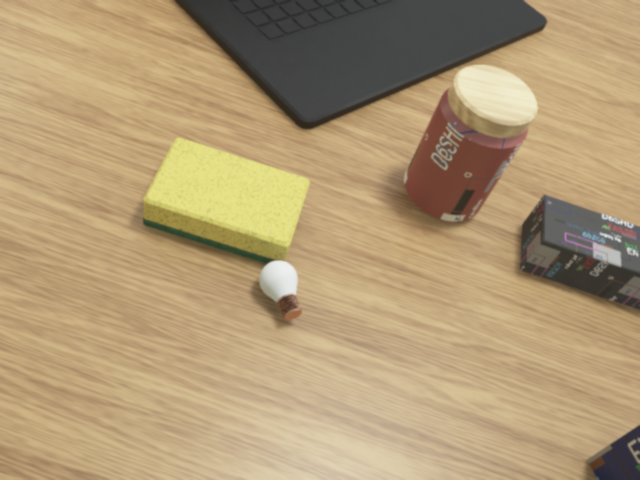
What's the distance from my viewpoint to pixel (343,324)?
a. 0.428 metres b. 0.198 metres
=> a
Checking: how far is the bulb at (281,287) from my camera right now?
a. 0.210 metres b. 0.107 metres c. 0.411 metres
=> c
Between pixel (487,27) and the sponge at (225,202), which is at greater depth?
a. the sponge at (225,202) b. pixel (487,27)
=> b
Please report the distance between the lens and the jar at (469,142).
a. 0.297 metres b. 0.438 metres
=> b
Which is at less depth: pixel (239,13) or pixel (539,217)?
a. pixel (239,13) b. pixel (539,217)
=> b
